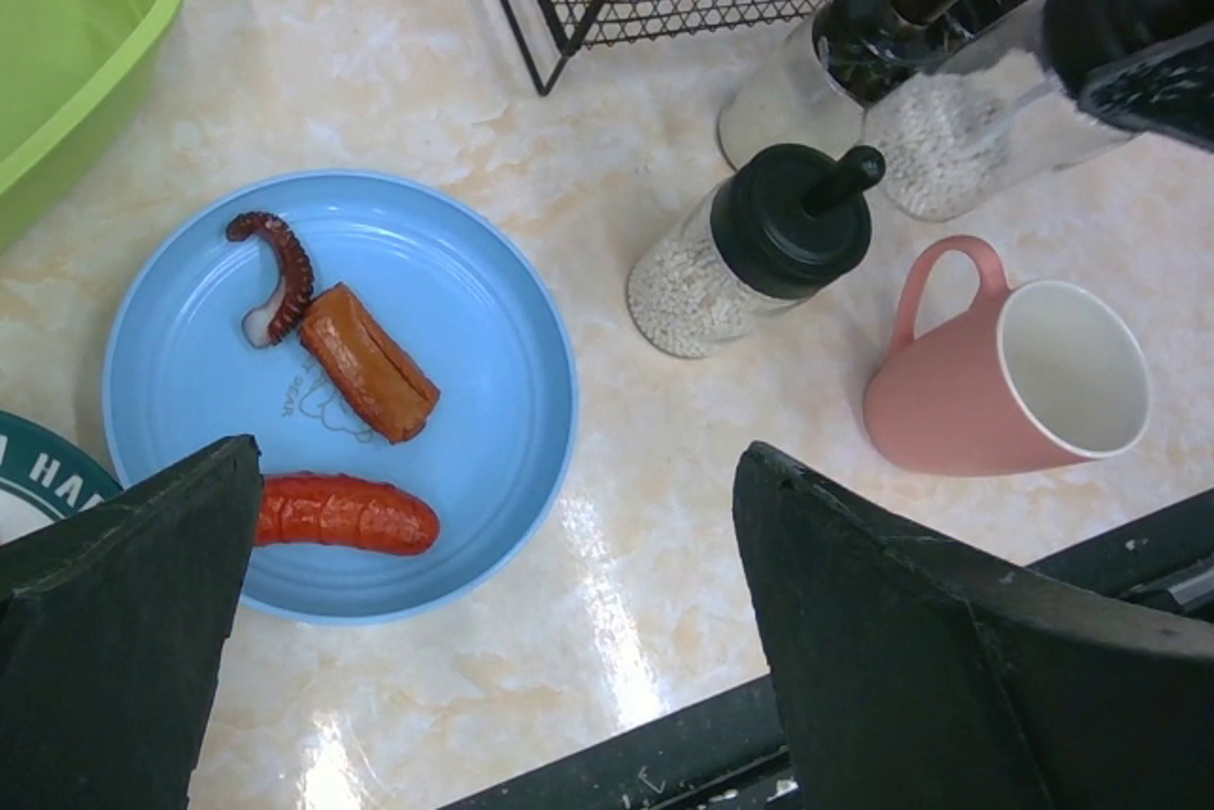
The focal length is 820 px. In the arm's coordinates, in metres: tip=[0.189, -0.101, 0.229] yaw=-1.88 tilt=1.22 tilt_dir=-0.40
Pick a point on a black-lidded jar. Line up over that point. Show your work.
Black-lidded jar: pixel (773, 238)
Going straight down, the gripper lands at: (367, 566)
Gap right in the image ≈ 0.141 m
Gap up in the image ≈ 0.120 m
Image right, in the arm's axes = (cos(yaw), sin(yaw)) = (cos(-1.88), sin(-1.88)) = (-0.304, -0.953)
Image up, in the arm's axes = (-sin(yaw), cos(yaw)) = (0.953, -0.304)
Move = gap right × image right + gap up × image up = 0.141 × (-0.304, -0.953) + 0.120 × (0.953, -0.304) = (0.071, -0.171) m
Target = tip + move = (0.189, -0.101) + (0.071, -0.171) = (0.260, -0.272) m
Distance to move = √(0.071² + (-0.171)²) = 0.185 m
Lined up already (within 0.02 m)? 0.185 ≥ 0.02, so no
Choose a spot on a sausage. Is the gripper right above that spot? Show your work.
Sausage: pixel (327, 508)
Going straight down, the gripper lands at: (367, 566)
Gap right in the image ≈ -0.019 m
Gap up in the image ≈ 0.020 m
Image right, in the arm's axes = (cos(yaw), sin(yaw)) = (cos(-1.88), sin(-1.88)) = (-0.304, -0.953)
Image up, in the arm's axes = (-sin(yaw), cos(yaw)) = (0.953, -0.304)
Move = gap right × image right + gap up × image up = -0.019 × (-0.304, -0.953) + 0.020 × (0.953, -0.304) = (0.025, 0.012) m
Target = tip + move = (0.189, -0.101) + (0.025, 0.012) = (0.214, -0.089) m
Distance to move = √(0.025² + 0.012²) = 0.028 m
Lined up (within 0.02 m)? 0.028 ≥ 0.02, so no
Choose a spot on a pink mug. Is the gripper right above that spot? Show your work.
Pink mug: pixel (1012, 393)
Going straight down, the gripper lands at: (367, 566)
Gap right in the image ≈ 0.254 m
Gap up in the image ≈ 0.068 m
Image right, in the arm's axes = (cos(yaw), sin(yaw)) = (cos(-1.88), sin(-1.88)) = (-0.304, -0.953)
Image up, in the arm's axes = (-sin(yaw), cos(yaw)) = (0.953, -0.304)
Move = gap right × image right + gap up × image up = 0.254 × (-0.304, -0.953) + 0.068 × (0.953, -0.304) = (-0.012, -0.263) m
Target = tip + move = (0.189, -0.101) + (-0.012, -0.263) = (0.177, -0.364) m
Distance to move = √((-0.012)² + (-0.263)²) = 0.263 m
Lined up (within 0.02 m)? 0.263 ≥ 0.02, so no
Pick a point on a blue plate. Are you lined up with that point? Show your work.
Blue plate: pixel (444, 282)
Going straight down, the gripper lands at: (367, 566)
Gap right in the image ≈ 0.030 m
Gap up in the image ≈ 0.133 m
Image right, in the arm's axes = (cos(yaw), sin(yaw)) = (cos(-1.88), sin(-1.88)) = (-0.304, -0.953)
Image up, in the arm's axes = (-sin(yaw), cos(yaw)) = (0.953, -0.304)
Move = gap right × image right + gap up × image up = 0.030 × (-0.304, -0.953) + 0.133 × (0.953, -0.304) = (0.118, -0.069) m
Target = tip + move = (0.189, -0.101) + (0.118, -0.069) = (0.307, -0.170) m
Distance to move = √(0.118² + (-0.069)²) = 0.137 m
Lined up (within 0.02 m)? 0.137 ≥ 0.02, so no
